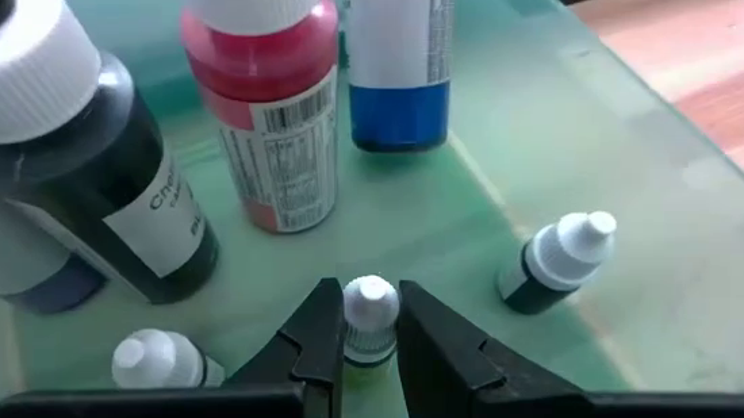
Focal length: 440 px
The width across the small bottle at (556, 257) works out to 2 cm.
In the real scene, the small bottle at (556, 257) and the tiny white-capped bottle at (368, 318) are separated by 6 cm, point to point.
